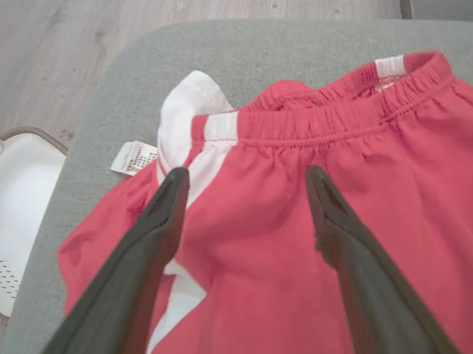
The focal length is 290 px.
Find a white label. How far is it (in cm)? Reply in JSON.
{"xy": [135, 156], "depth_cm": 24.1}
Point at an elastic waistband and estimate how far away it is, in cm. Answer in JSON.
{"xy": [329, 124], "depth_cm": 19.2}
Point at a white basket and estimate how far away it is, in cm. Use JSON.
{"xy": [0, 210], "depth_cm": 53.9}
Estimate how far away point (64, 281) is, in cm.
20.9
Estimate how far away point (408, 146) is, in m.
0.19
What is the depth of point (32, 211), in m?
0.56
